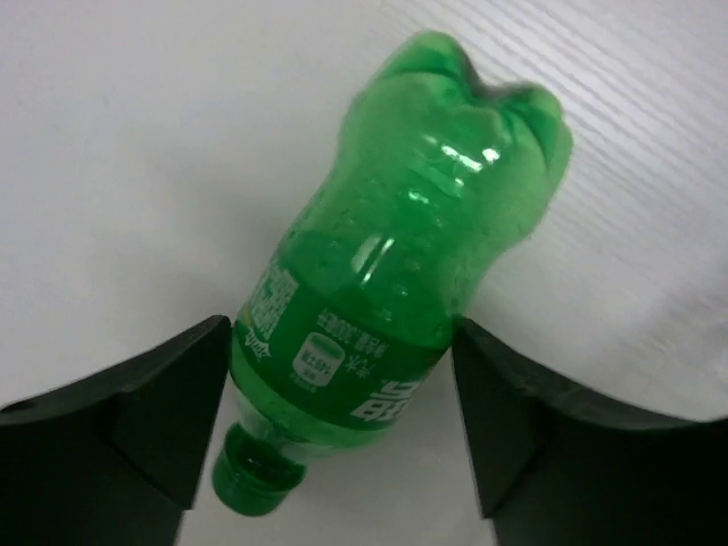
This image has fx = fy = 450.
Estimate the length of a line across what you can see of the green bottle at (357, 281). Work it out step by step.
Real size ≈ 5.9 cm
Opposite edges: (283, 240), (452, 335)
Size in the image = sqrt((452 - 283)^2 + (335 - 240)^2) = 194 px
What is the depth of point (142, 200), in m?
0.180
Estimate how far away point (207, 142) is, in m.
0.169
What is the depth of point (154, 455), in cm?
9.4
